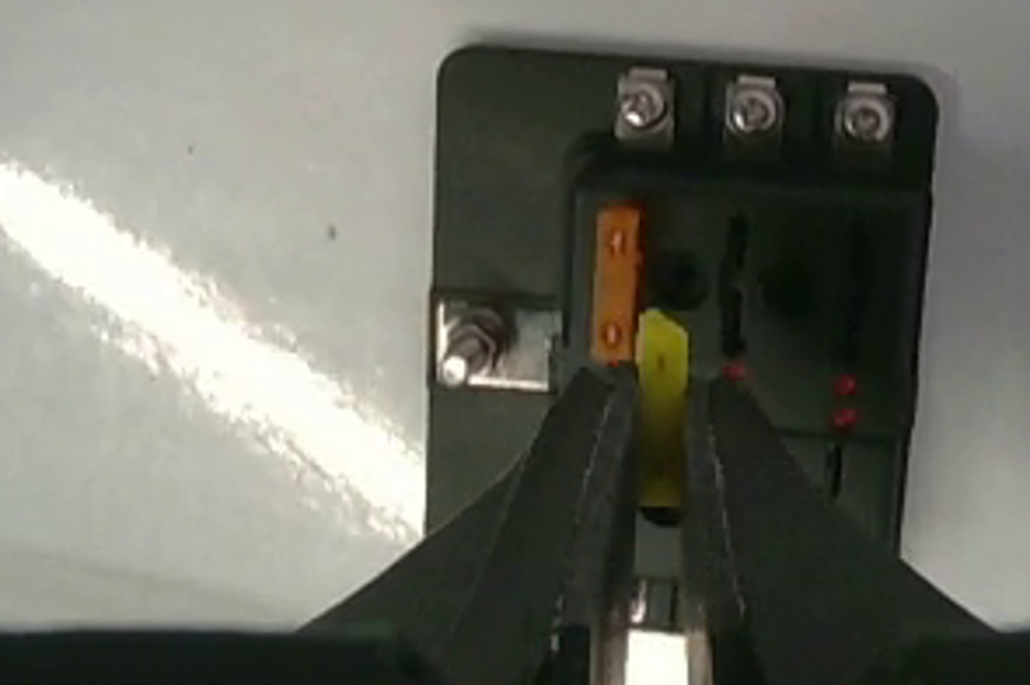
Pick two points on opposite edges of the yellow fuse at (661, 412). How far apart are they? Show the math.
Physical size ≈ 2.2 cm
Endpoints: (661, 312), (661, 512)
Apparent size = 512 - 312 = 200 px
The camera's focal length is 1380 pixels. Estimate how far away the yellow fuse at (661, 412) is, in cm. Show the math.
Distance from the camera = focal length * physical size / apparent size = 1380 * 2.2 / 200 = 15.2 cm
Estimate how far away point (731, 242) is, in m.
0.18
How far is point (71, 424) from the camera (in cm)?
21.8
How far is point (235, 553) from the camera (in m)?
0.22
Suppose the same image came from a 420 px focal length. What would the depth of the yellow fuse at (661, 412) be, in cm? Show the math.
Distance from the camera = focal length * physical size / apparent size = 420 * 2.2 / 200 = 4.6 cm
